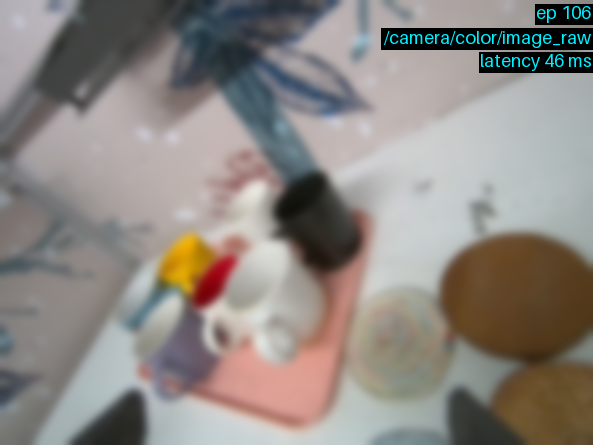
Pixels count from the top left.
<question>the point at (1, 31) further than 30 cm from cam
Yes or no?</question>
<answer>Yes</answer>
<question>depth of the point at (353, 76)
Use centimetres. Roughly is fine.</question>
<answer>51</answer>
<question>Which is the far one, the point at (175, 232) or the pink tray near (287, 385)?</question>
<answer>point at (175, 232)</answer>
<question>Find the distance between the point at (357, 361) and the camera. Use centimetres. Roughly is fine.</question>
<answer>29</answer>
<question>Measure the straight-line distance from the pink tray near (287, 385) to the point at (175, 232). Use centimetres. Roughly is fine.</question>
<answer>60</answer>
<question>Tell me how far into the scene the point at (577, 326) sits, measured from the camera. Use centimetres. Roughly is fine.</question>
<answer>21</answer>
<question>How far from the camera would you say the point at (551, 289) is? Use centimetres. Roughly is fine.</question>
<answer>23</answer>
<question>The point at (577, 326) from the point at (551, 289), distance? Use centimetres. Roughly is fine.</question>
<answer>3</answer>
